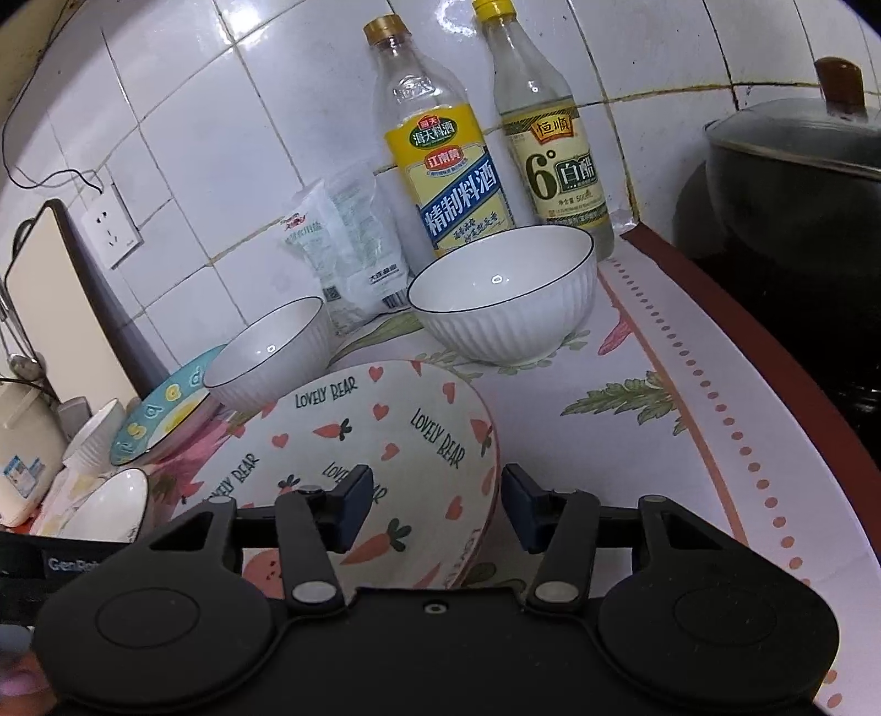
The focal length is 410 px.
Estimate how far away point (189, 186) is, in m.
0.357
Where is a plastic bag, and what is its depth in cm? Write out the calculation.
Pixel: (337, 222)
Endpoints: (312, 266), (395, 228)
Size in the image = sqrt((395 - 312)^2 + (266 - 228)^2) = 91 px
Real size ≈ 8.3 cm
Distance from the camera = focal length * real size / size in the image = 410 * 8.3 / 91 = 37.4 cm
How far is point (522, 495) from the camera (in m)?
0.104
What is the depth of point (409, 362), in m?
0.232
